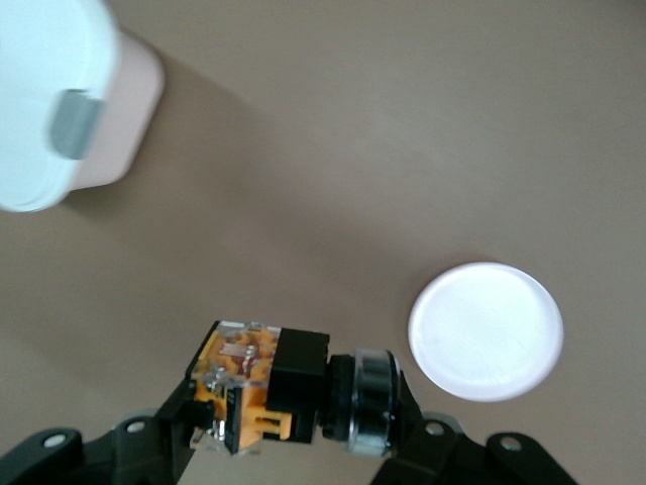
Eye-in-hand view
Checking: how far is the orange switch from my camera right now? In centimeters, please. Around 11.6 centimeters.
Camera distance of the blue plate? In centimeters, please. Can't see any blue plate.
